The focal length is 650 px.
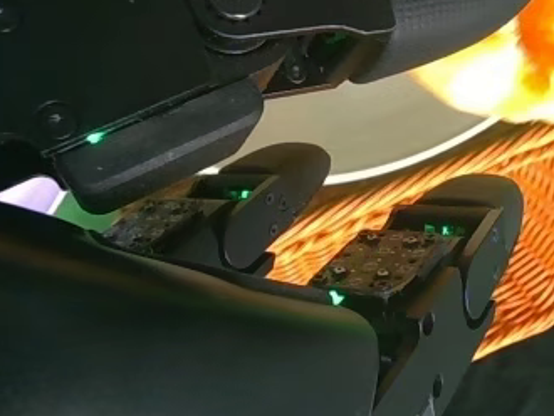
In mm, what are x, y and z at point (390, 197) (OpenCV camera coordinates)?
(48, -5, 270)

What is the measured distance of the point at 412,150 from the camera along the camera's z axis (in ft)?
0.793

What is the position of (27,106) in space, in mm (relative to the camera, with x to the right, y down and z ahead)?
(-26, -11, 74)

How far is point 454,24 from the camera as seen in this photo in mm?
99

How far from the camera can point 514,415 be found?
0.822m

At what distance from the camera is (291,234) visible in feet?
0.885

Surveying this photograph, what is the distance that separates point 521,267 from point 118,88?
39.4 cm

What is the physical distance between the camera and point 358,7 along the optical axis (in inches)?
3.52

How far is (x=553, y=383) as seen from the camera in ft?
2.717

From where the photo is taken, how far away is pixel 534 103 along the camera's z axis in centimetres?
18.1

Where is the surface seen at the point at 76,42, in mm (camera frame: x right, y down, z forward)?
(-22, -19, 76)

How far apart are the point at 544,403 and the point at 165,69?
866 millimetres

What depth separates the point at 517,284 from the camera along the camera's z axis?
16.62 inches

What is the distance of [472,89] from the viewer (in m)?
0.165
